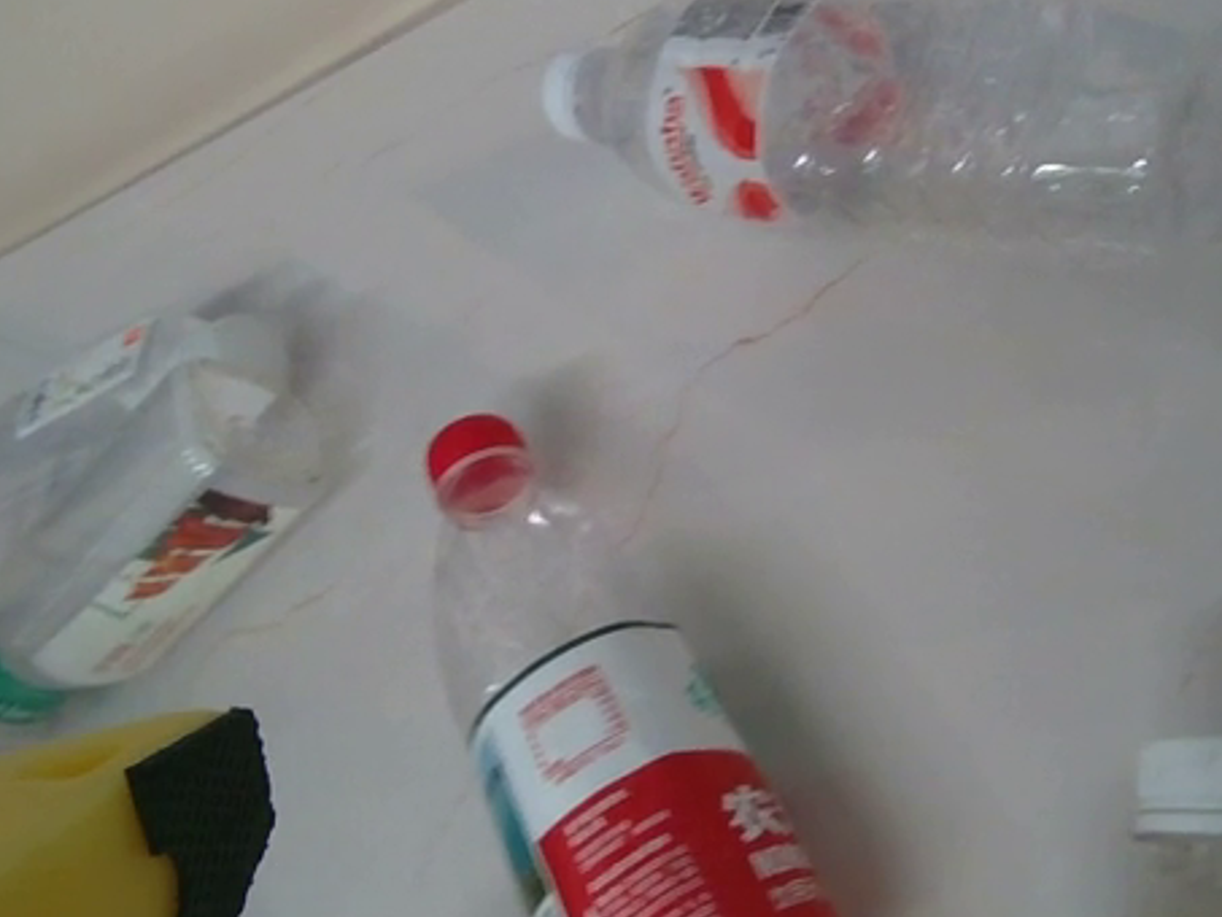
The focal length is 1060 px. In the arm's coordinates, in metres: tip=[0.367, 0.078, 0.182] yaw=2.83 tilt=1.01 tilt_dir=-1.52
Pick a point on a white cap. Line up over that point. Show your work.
White cap: pixel (1199, 786)
Where the gripper would land: (1127, 836)
Offset right in the image ≈ 0.015 m
Offset up in the image ≈ 0.008 m
Image right, in the arm's axes = (cos(yaw), sin(yaw)) = (cos(2.83), sin(2.83)) = (-0.952, 0.307)
Image up, in the arm's axes = (-sin(yaw), cos(yaw)) = (-0.307, -0.952)
Move = offset right · image right + offset up · image up = 0.015 · (-0.952, 0.307) + 0.008 · (-0.307, -0.952) = (-0.017, -0.003) m
New position = tip + move = (0.367, 0.078) + (-0.017, -0.003) = (0.350, 0.075) m
Length of the move = √((-0.017)² + (-0.003)²) = 0.017 m
Lined up already (within 0.02 m)? 0.017 < 0.02, so yes
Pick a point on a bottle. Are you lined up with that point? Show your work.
Bottle: pixel (678, 907)
Where the gripper would land: (1127, 836)
Offset right in the image ≈ -0.090 m
Offset up in the image ≈ -0.012 m
Image right, in the arm's axes = (cos(yaw), sin(yaw)) = (cos(2.83), sin(2.83)) = (-0.952, 0.307)
Image up, in the arm's axes = (-sin(yaw), cos(yaw)) = (-0.307, -0.952)
Move = offset right · image right + offset up · image up = -0.090 · (-0.952, 0.307) + (-0.012) · (-0.307, -0.952) = (0.089, -0.016) m
New position = tip + move = (0.367, 0.078) + (0.089, -0.016) = (0.456, 0.062) m
Length of the move = √(0.089² + (-0.016)²) = 0.090 m
Lined up (within 0.02 m)? 0.090 ≥ 0.02, so no
